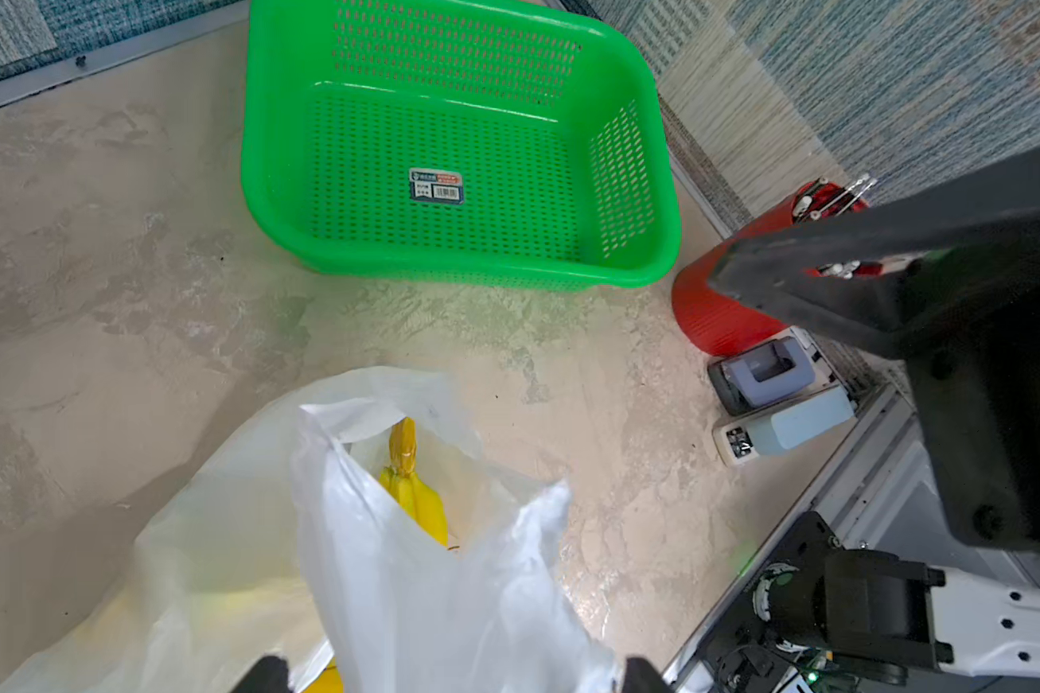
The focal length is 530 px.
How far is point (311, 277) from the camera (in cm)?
48.5
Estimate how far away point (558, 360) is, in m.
0.530
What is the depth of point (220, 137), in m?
0.498
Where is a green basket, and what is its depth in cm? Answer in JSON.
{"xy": [455, 150], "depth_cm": 56.0}
